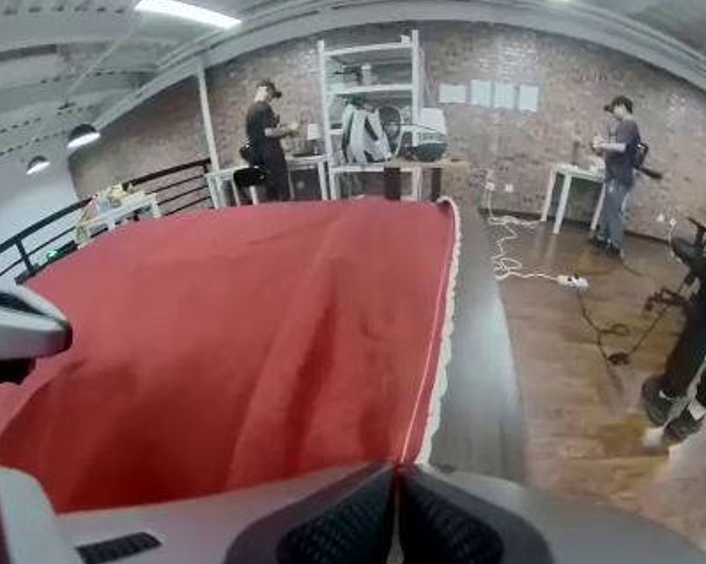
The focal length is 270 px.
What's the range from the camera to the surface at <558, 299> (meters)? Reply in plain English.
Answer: From the viewpoint of this photo, the surface at <558, 299> is 1.446 meters away.
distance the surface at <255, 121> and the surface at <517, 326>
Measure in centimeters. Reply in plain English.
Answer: The real-world distance between the surface at <255, 121> and the surface at <517, 326> is approximately 319.8 centimeters.
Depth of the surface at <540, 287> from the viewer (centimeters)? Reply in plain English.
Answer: Seen from the camera, the surface at <540, 287> lies at a depth of 159.5 centimeters.
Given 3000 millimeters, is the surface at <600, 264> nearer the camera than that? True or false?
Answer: true
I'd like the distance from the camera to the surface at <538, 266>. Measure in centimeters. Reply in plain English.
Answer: From the viewpoint of this photo, the surface at <538, 266> is 188.7 centimeters away.
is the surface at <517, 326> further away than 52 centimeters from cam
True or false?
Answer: true
